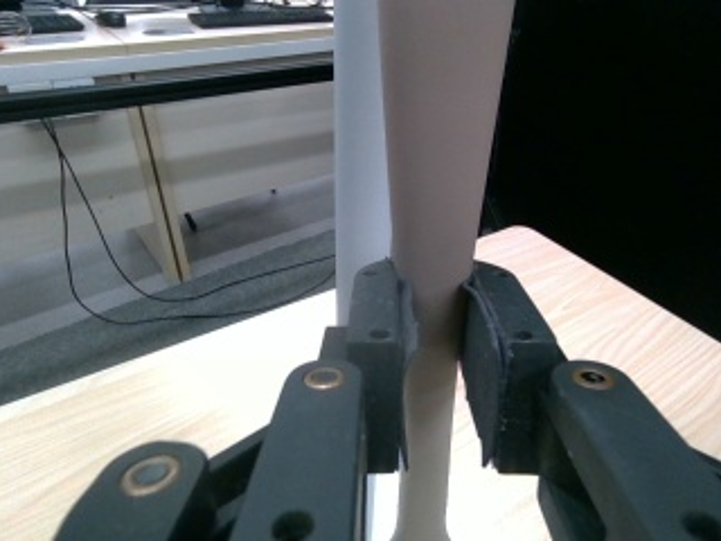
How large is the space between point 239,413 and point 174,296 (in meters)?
1.230

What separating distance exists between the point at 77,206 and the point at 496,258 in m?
1.156

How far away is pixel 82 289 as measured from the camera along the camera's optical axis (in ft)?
5.176

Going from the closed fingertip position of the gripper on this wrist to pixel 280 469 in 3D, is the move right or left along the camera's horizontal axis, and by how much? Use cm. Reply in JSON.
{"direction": "left", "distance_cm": 2.4}

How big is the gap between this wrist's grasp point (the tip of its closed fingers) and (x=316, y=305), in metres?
0.455

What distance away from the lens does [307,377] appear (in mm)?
73

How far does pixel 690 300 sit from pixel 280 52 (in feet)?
4.319

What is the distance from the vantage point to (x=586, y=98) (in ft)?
4.325

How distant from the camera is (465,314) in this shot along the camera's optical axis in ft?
0.329

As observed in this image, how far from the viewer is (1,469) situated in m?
0.394

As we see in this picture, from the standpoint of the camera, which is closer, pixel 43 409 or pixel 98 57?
pixel 43 409

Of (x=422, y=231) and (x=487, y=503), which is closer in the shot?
(x=422, y=231)

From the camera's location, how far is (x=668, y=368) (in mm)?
492

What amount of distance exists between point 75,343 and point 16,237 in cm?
31.9

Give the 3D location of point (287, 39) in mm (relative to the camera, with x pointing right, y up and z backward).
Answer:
(-205, 651, -1386)

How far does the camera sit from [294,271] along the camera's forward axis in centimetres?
169.8

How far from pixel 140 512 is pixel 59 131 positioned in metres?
1.407

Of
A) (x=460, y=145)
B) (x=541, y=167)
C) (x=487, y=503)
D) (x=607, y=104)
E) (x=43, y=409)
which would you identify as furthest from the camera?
(x=541, y=167)

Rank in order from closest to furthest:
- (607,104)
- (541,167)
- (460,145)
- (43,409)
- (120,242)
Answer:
(460,145), (43,409), (607,104), (541,167), (120,242)

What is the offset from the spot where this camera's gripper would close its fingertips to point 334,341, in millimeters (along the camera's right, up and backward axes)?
(-20, -6, 22)

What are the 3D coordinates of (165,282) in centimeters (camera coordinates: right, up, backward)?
(-63.3, -4.0, -162.7)

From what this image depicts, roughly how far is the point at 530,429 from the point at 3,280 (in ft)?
6.264

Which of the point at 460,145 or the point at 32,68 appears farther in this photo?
the point at 32,68

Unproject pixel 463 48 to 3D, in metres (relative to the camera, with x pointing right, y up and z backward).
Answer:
(0.015, 0.031, -0.068)

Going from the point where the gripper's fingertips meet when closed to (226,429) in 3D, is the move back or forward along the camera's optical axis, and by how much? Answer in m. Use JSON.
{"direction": "forward", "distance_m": 0.315}

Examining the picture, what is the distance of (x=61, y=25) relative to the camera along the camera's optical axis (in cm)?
125.5

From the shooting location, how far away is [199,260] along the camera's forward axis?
1729mm
